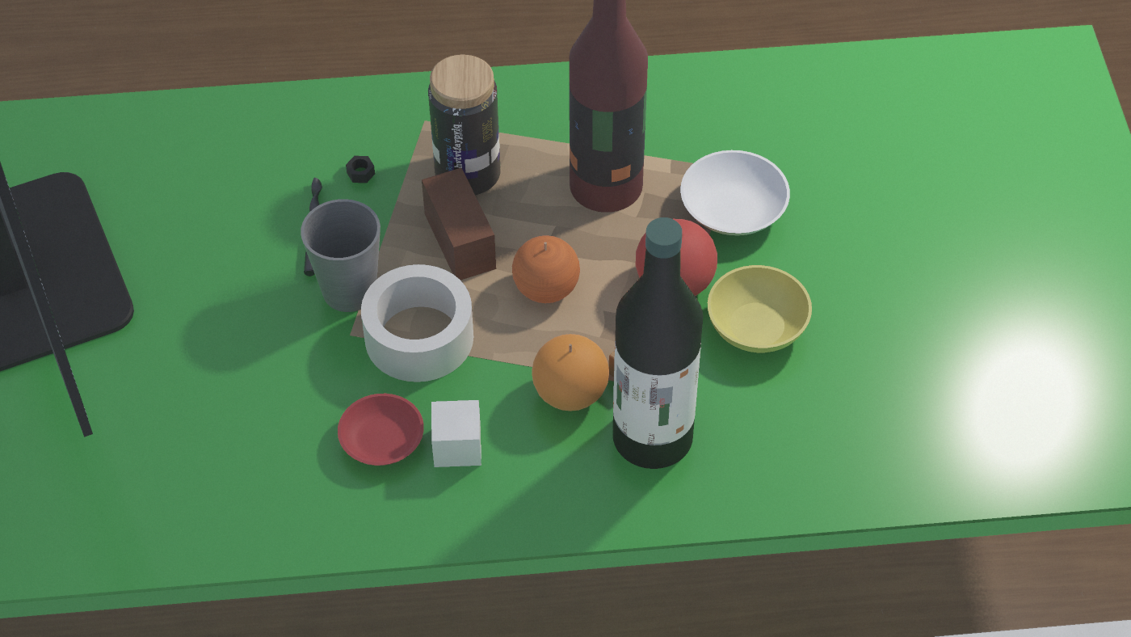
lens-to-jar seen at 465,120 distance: 2.0 m
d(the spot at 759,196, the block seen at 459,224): 0.3 m
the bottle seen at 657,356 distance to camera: 1.7 m
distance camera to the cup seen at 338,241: 2.0 m
